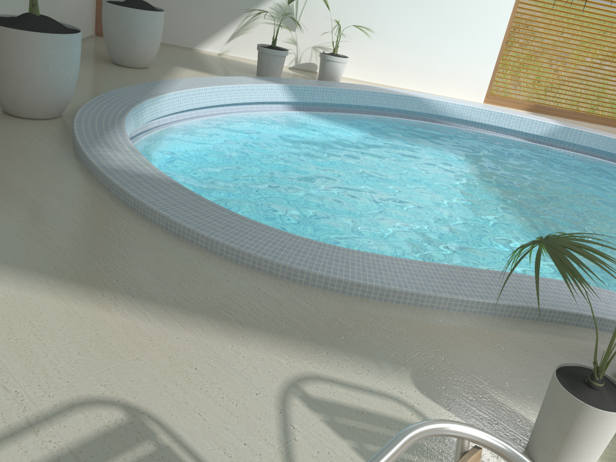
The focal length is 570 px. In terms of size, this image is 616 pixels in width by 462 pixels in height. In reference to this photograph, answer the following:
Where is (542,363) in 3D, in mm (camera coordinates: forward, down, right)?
(2538, 588, 1045)

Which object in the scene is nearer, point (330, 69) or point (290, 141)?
point (290, 141)

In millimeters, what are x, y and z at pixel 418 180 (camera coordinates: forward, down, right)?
(5486, -484, 1064)

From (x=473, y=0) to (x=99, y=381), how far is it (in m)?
7.85

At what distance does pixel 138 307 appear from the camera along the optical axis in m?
2.35

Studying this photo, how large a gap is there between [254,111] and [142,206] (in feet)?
12.6

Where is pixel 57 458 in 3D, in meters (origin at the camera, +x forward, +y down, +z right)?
(1.63, 0.64, -0.71)

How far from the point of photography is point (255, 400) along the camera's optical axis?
6.52 feet

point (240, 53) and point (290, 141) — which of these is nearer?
point (290, 141)

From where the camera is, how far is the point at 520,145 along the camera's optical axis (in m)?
7.79

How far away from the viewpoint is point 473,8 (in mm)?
8128

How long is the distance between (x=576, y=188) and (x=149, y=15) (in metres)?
5.03

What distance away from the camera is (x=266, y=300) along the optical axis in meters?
2.58

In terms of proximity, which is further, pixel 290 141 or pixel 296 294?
pixel 290 141

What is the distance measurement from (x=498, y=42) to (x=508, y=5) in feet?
1.67

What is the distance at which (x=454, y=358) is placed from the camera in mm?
2441

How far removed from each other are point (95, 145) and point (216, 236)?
137 cm

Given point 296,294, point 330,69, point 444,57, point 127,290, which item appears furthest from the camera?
point 444,57

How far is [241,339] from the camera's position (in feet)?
7.49

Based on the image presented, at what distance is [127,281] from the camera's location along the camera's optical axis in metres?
2.51

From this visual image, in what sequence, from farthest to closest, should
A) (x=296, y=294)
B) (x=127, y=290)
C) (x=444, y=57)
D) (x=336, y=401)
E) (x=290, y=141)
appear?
(x=444, y=57), (x=290, y=141), (x=296, y=294), (x=127, y=290), (x=336, y=401)

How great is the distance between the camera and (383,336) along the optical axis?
249 centimetres

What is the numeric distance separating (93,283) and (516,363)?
1860mm
